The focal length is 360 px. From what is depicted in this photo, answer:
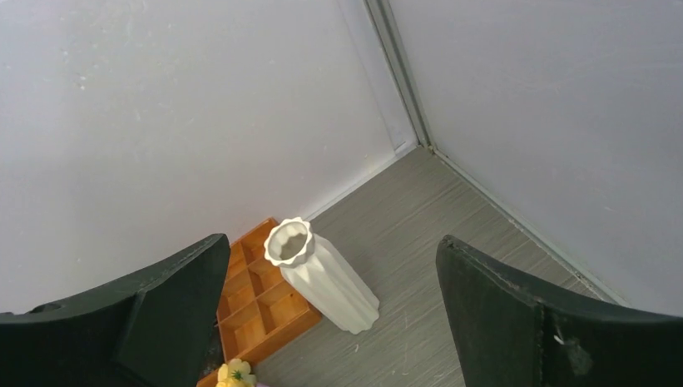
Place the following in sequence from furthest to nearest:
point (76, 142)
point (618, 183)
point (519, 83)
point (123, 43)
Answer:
point (76, 142) > point (123, 43) > point (519, 83) > point (618, 183)

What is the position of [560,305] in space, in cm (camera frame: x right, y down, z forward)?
(4.6, 2.4, 7.5)

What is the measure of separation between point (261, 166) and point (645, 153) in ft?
1.91

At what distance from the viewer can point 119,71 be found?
0.53 m

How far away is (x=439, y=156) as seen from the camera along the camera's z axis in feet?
2.50

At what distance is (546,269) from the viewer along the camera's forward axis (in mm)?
531

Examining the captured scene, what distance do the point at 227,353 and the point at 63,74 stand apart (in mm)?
506

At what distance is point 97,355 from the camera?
0.07 m

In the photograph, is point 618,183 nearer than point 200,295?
No

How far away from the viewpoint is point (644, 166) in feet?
1.09

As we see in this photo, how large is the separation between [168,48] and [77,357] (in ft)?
1.90

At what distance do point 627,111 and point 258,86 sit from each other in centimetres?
51.3

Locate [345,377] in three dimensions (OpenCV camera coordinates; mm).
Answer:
(6, 287, 555)

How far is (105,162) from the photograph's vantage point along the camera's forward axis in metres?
0.59

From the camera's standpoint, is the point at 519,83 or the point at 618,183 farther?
the point at 519,83

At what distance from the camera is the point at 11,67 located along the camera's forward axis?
18.83 inches

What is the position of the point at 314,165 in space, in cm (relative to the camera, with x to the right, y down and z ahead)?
(-5.8, -5.9, 76.1)

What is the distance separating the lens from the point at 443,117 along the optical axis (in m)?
0.67

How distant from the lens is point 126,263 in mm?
703

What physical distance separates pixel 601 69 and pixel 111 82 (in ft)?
2.02

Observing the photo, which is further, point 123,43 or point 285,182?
point 285,182

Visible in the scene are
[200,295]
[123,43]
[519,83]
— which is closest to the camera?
[200,295]

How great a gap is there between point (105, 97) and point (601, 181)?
67.4 cm
